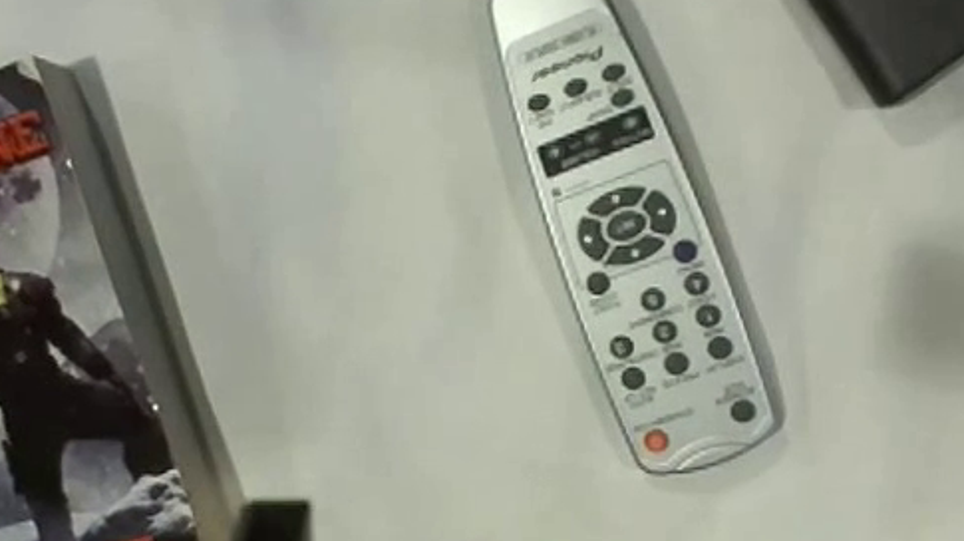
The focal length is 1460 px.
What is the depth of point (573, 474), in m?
0.473
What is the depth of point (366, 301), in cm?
48.0
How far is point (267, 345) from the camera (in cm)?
48.8
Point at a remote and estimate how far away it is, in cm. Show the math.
Pixel: (637, 237)
Edge pixels: (548, 233), (688, 181)
Span in the image = sqrt((688 - 548)^2 + (233 - 181)^2) = 149 px
True span ≈ 4.6 cm
Depth = focal length * true span / span in the image = 1460 * 4.6 / 149 = 45.1 cm
